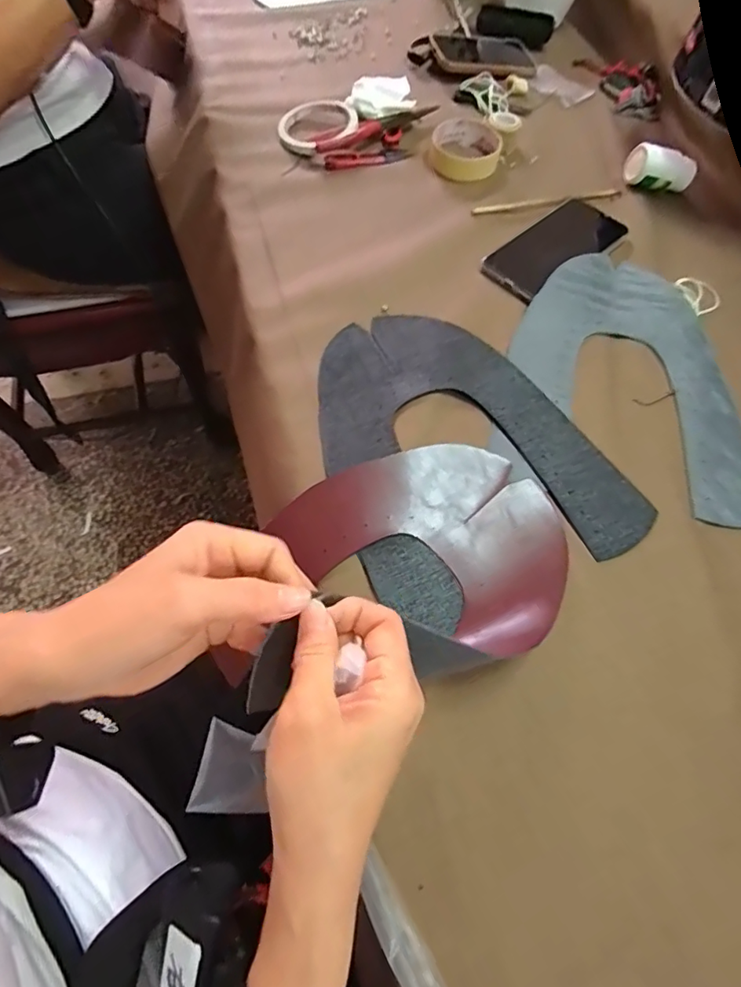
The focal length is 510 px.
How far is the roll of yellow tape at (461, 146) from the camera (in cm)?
58.1
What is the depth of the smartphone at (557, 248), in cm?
51.4
